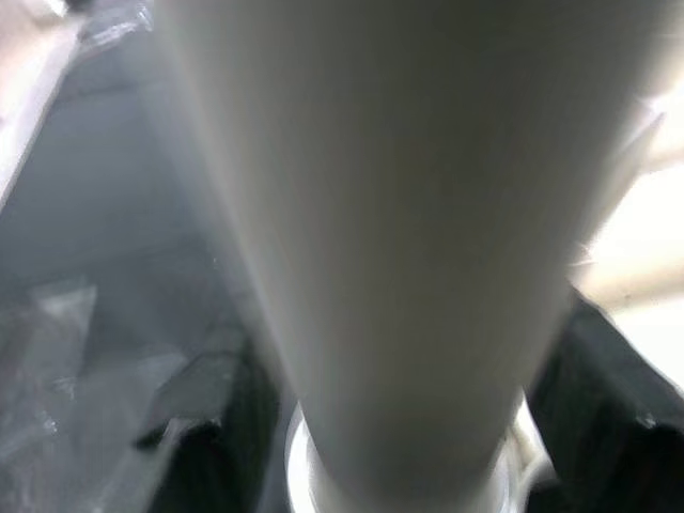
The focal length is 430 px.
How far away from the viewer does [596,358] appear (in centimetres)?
6.4

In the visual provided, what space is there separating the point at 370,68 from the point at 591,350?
54mm

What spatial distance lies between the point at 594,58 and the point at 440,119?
0.138 feet

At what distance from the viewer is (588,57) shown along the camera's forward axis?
0.209ft

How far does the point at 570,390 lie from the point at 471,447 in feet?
0.060

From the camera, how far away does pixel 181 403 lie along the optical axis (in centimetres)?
6.0

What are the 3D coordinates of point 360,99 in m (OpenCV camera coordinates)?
(0.002, -0.015, 0.041)

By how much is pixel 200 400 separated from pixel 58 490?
13.3 centimetres

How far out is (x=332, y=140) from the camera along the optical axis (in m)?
0.044

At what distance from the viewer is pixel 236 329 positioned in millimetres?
74

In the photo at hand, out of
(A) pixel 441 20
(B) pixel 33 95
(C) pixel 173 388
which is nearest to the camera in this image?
(A) pixel 441 20

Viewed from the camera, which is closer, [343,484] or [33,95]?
[343,484]

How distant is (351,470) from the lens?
69 mm

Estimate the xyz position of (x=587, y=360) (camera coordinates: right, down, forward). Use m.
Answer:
(0.036, 0.016, 0.064)

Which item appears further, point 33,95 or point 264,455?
point 33,95

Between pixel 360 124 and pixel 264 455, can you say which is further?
pixel 264 455

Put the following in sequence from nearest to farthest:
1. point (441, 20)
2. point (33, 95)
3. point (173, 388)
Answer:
point (441, 20), point (173, 388), point (33, 95)

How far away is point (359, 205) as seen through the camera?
0.046 meters

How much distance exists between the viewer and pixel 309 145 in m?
0.045

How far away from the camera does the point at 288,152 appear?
0.047 metres

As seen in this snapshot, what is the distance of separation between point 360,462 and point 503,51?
0.192 ft

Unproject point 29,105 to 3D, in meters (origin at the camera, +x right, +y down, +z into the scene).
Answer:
(-0.274, -0.129, 0.371)
